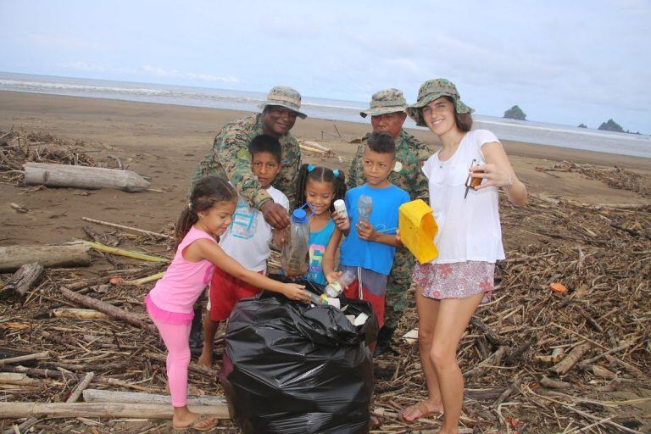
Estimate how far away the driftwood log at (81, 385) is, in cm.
328.0
